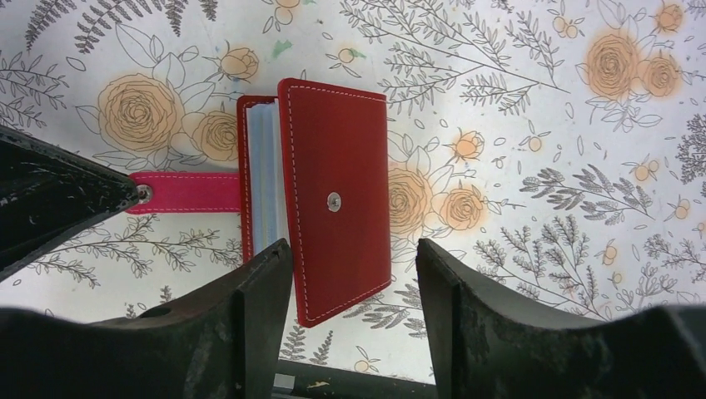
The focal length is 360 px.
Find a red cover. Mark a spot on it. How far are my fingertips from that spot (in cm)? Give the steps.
Where the fingertips would meet: at (354, 247), depth ≈ 14.9 cm
Red cover: at (331, 115), depth ≈ 15.3 cm
Ahead = object depth - fingertip depth = 15.3 - 14.9 = 0.4 cm
Right of the fingertips ≈ -1.0 cm
Down from the fingertips ≈ -5.6 cm
Distance = √(ahead² + right² + down²) = √(0.4² + (-1.0)² + (-5.6)²) = 5.7 cm
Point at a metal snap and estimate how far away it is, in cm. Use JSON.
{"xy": [334, 199], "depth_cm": 15.4}
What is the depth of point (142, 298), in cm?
19.0
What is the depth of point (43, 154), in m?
0.13
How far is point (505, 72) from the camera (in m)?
0.22
